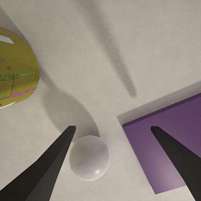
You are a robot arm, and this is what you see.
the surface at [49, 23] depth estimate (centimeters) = 11.1
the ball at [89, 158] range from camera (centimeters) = 10.5
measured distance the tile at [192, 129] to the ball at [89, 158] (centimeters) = 11.2
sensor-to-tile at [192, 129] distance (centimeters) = 12.3
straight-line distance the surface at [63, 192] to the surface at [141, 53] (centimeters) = 21.1
